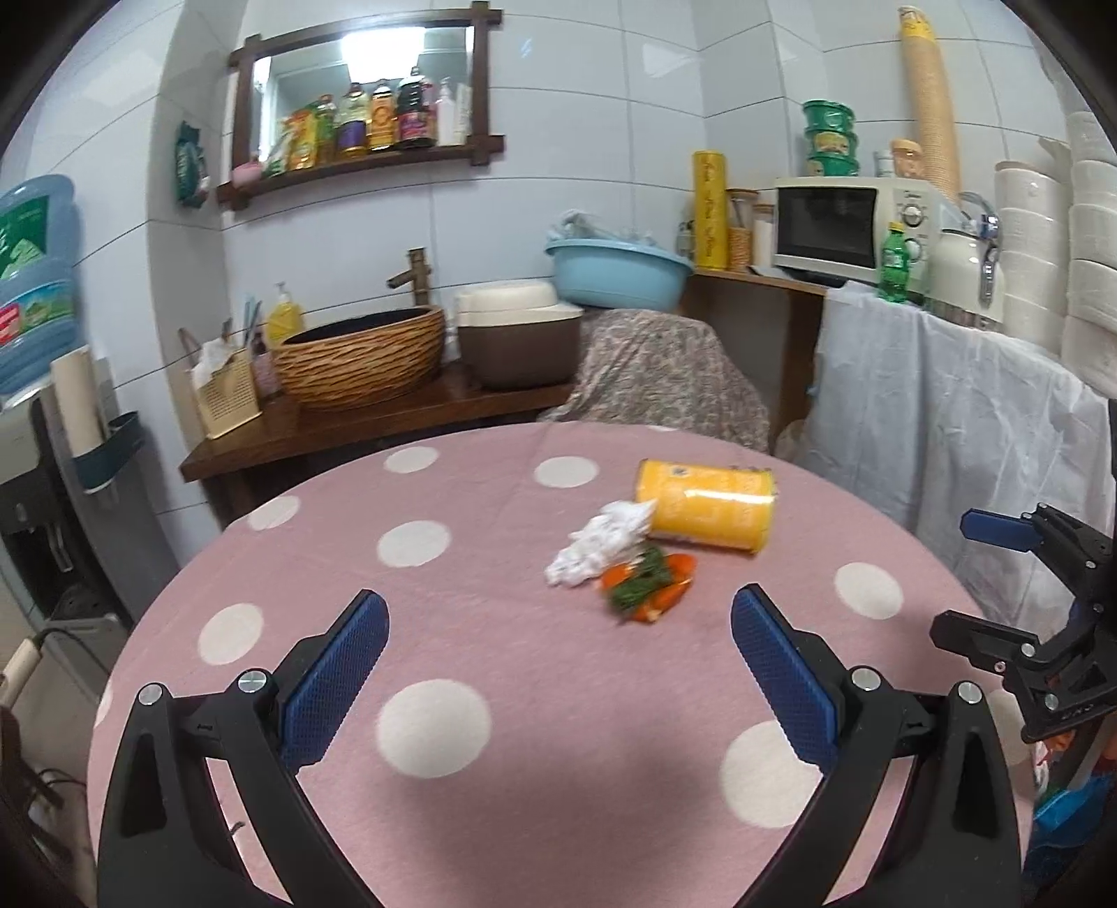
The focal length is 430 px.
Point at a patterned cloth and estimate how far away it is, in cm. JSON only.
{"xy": [649, 367], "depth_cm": 81.2}
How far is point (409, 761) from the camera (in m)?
0.188
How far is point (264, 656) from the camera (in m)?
0.240
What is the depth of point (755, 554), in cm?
33.6
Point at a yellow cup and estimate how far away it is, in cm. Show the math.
Location: (707, 506)
Opposite edges: (702, 542), (708, 467)
Size in pixels = √((708 − 702)² + (542 − 467)²) = 75 px
Real size ≈ 6.0 cm
Depth = focal length × real size ÷ size in pixels = 430 × 6.0 ÷ 75 = 34.4 cm
